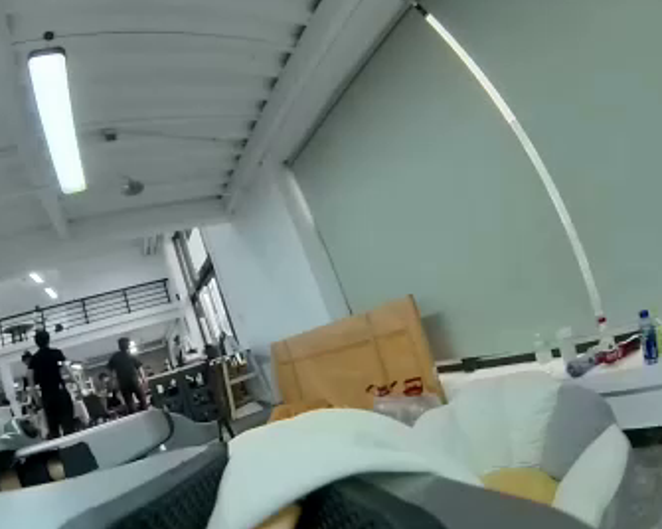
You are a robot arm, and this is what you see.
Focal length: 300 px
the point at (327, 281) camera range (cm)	277
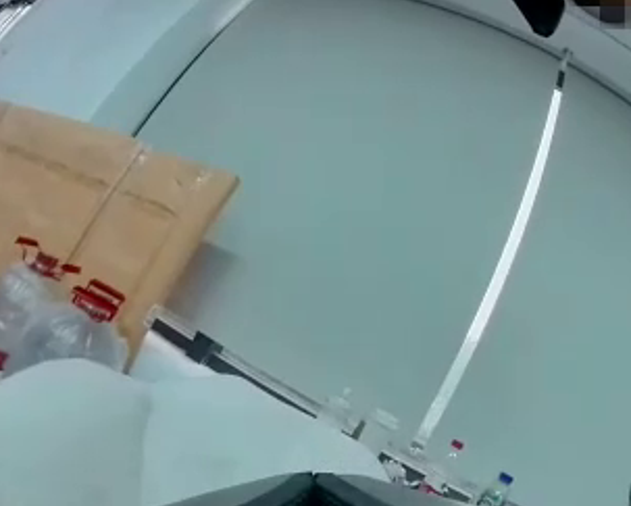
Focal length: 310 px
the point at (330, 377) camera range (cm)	104
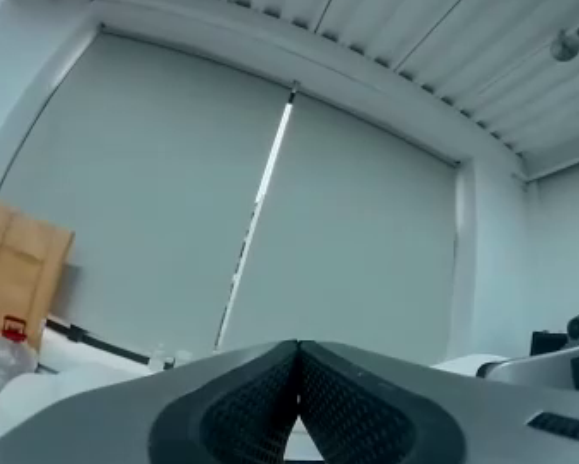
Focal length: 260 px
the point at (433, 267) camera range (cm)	208
